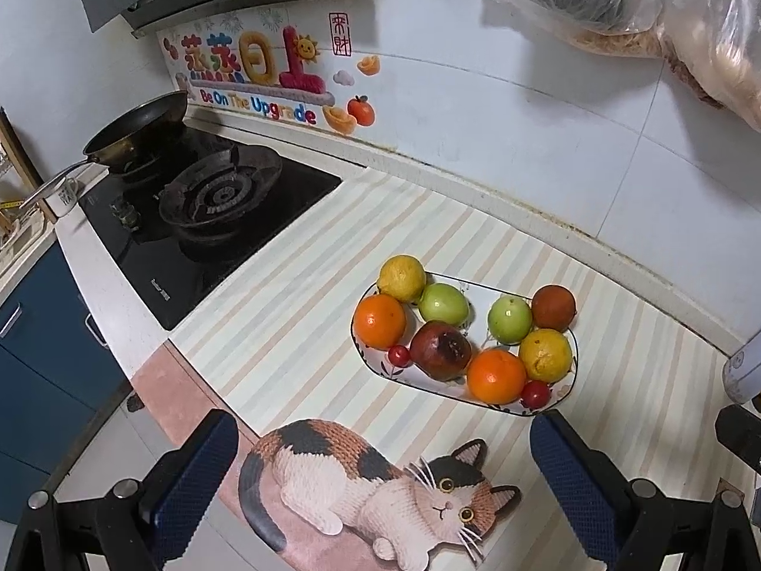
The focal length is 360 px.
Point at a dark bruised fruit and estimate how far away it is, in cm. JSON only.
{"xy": [439, 348], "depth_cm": 36.0}
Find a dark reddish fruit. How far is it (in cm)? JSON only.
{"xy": [534, 396], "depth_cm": 35.0}
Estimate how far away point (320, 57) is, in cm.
52.7
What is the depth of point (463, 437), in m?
0.372
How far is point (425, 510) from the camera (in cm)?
32.8
